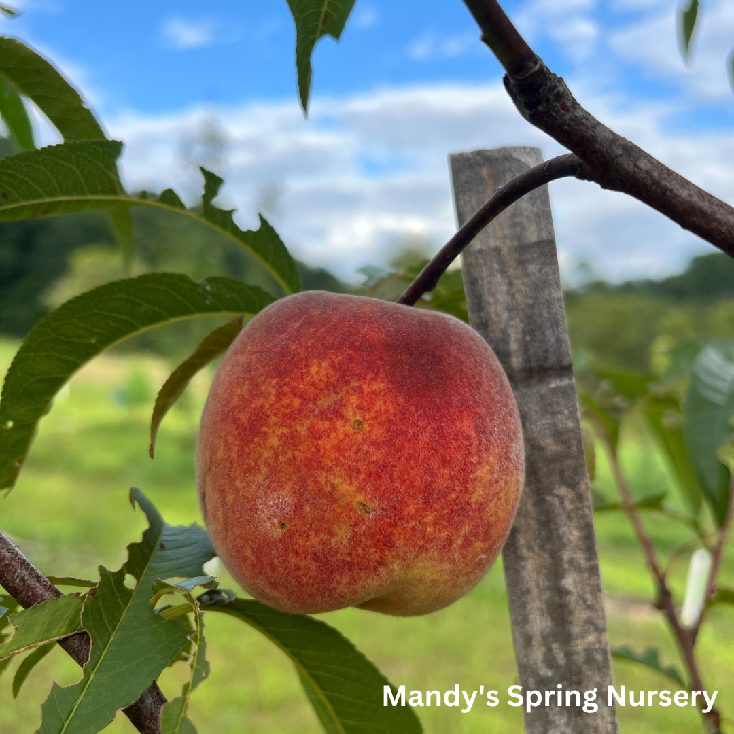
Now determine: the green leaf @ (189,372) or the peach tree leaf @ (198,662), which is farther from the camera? green leaf
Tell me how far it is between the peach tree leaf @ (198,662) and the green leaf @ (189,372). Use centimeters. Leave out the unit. 9.2
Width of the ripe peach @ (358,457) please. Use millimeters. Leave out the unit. 79
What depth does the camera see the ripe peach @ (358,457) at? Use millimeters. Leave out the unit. 240
